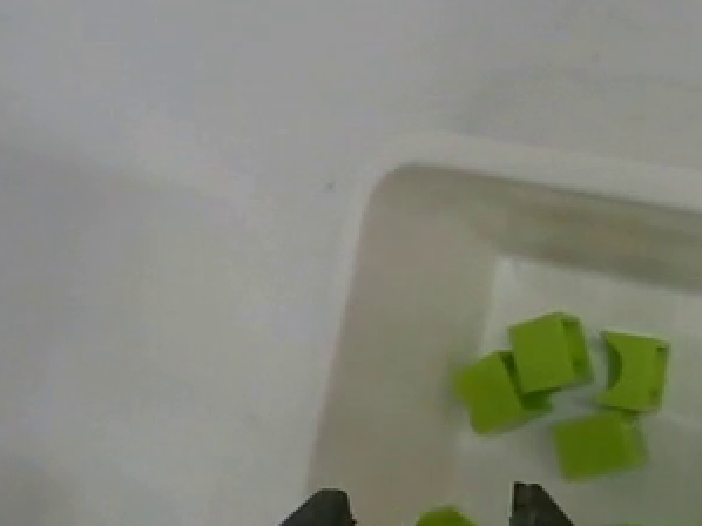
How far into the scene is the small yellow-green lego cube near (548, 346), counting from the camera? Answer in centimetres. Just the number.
20.7

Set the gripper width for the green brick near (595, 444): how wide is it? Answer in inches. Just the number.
0.5

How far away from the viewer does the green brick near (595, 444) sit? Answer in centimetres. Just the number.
20.5

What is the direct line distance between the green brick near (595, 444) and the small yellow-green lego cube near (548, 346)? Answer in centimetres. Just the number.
2.4

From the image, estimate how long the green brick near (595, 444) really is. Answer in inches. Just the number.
0.7

